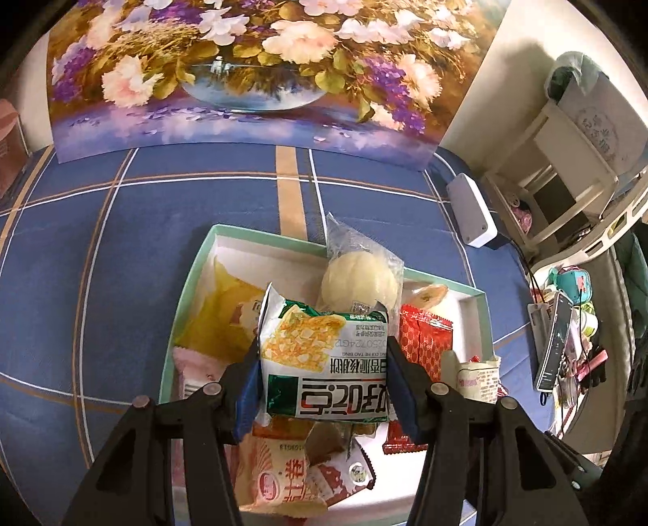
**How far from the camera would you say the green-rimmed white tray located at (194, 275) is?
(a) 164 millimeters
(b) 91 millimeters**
a

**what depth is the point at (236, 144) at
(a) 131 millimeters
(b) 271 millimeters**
b

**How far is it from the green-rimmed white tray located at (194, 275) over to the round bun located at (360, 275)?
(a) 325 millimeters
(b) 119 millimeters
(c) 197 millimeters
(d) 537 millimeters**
b

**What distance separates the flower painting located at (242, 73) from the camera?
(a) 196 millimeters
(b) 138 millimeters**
a

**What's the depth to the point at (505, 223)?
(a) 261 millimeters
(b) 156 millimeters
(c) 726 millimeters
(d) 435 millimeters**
d

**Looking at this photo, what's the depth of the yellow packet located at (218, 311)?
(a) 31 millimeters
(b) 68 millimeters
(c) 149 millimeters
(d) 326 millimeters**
c

